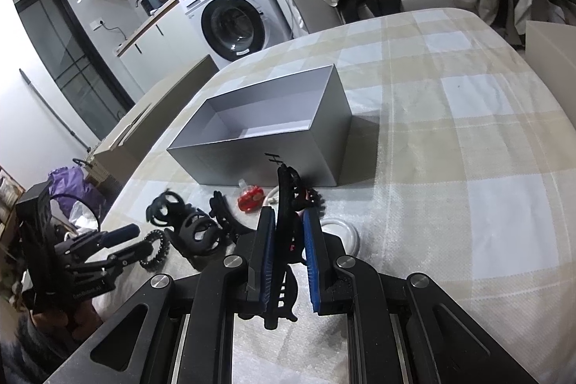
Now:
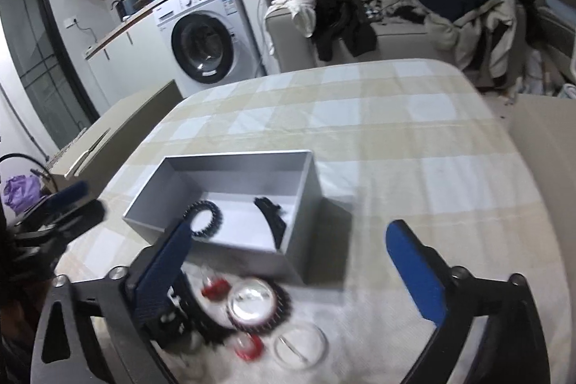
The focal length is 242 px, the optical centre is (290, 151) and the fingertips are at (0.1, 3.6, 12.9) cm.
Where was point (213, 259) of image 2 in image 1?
[250, 176]
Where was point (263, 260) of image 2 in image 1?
[294, 151]
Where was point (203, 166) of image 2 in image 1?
[240, 101]
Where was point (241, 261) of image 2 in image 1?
[274, 159]
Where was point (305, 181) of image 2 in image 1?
[328, 81]
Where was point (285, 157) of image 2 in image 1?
[311, 74]
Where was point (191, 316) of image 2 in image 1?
[227, 231]
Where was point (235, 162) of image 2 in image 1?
[268, 90]
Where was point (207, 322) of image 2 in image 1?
[242, 232]
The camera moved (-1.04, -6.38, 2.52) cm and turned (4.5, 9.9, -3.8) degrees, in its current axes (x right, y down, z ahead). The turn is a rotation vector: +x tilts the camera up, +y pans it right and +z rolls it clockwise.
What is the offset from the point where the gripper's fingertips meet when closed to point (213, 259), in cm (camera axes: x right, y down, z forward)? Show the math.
Same point in image 1: (250, 176)
Lens distortion: too large to triangulate
Estimated depth ≈ 17.9 cm
Right of the camera ≈ -6.3 cm
Down from the camera ≈ 8.9 cm
Offset = (right, down, depth) − fingertips = (-6.3, 8.9, 17.9) − (0.1, 3.6, 12.9) = (-6.4, 5.3, 5.0) cm
If I closed now, would that point be between the fingertips? no
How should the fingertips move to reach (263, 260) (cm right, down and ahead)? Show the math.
Same point in image 1: (294, 151)
Lens distortion: too large to triangulate
Estimated depth ≈ 15.3 cm
Right of the camera ≈ -1.8 cm
Down from the camera ≈ 7.5 cm
Offset = (right, down, depth) − fingertips = (-1.8, 7.5, 15.3) − (0.1, 3.6, 12.9) = (-1.9, 3.9, 2.4) cm
If I closed now, would that point be between the fingertips? no
